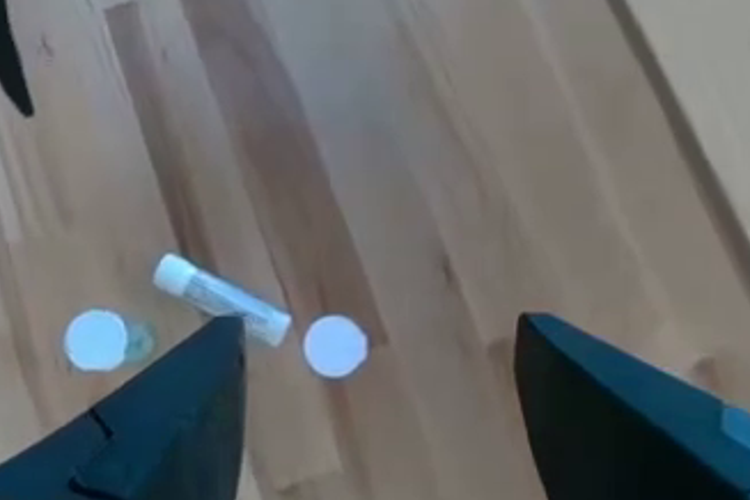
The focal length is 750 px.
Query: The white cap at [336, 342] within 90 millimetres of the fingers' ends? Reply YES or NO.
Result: NO.
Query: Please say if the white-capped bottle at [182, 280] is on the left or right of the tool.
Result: Left.
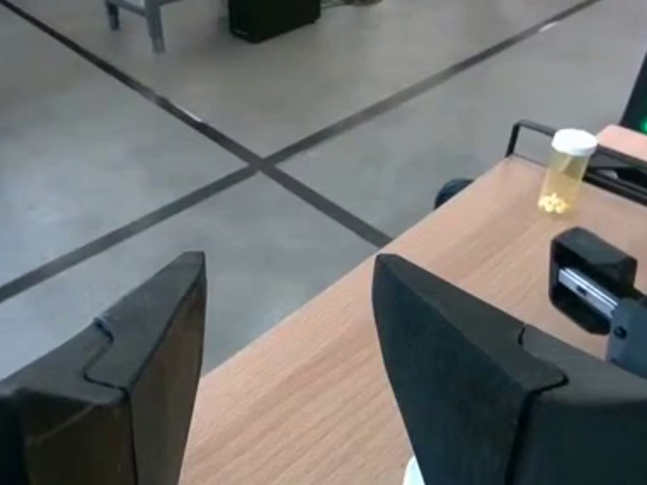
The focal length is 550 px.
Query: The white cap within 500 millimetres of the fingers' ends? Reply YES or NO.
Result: YES.
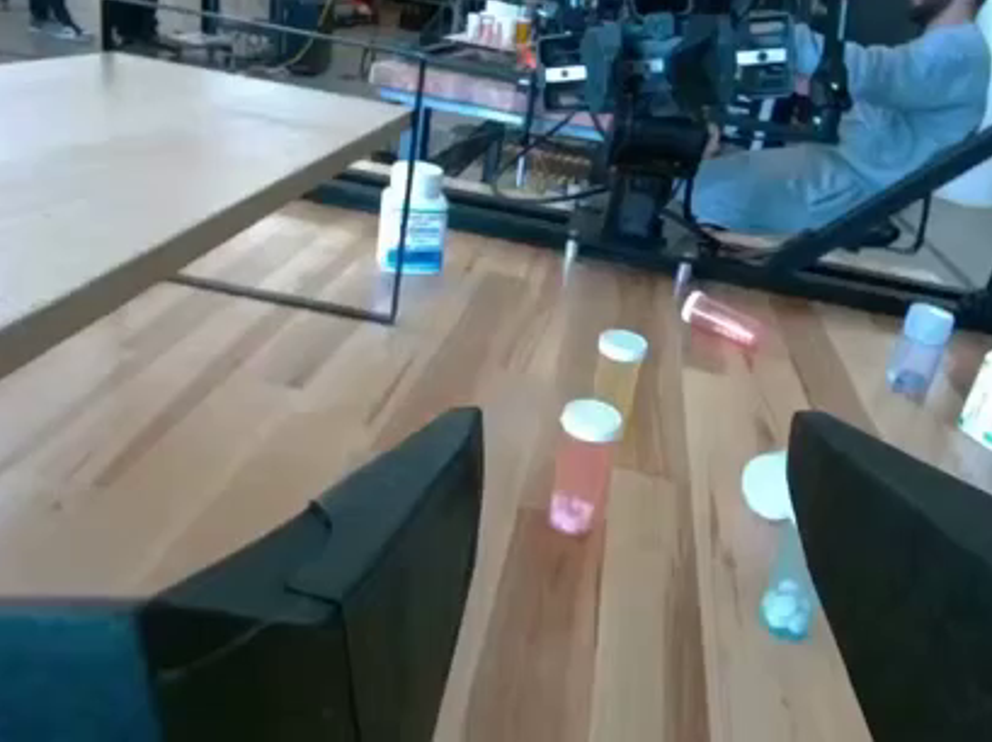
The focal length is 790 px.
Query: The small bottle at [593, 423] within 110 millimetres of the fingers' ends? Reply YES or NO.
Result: NO.
